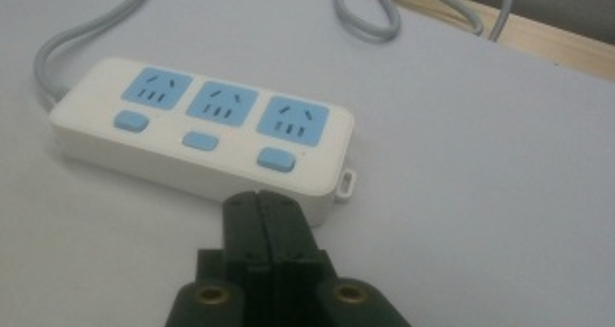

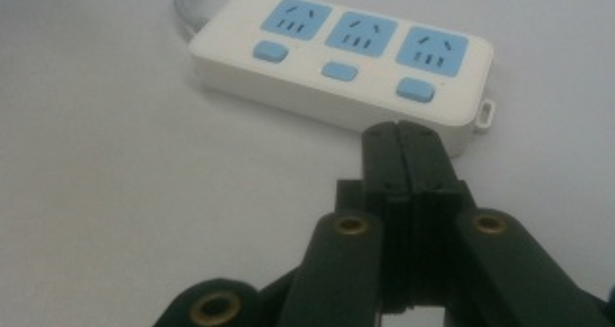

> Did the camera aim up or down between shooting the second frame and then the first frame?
up
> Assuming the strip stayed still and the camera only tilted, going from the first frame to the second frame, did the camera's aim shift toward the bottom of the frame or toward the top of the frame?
toward the bottom of the frame
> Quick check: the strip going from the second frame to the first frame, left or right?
left
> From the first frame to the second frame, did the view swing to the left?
yes
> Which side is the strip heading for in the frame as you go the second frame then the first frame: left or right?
left
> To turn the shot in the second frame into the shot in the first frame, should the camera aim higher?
yes
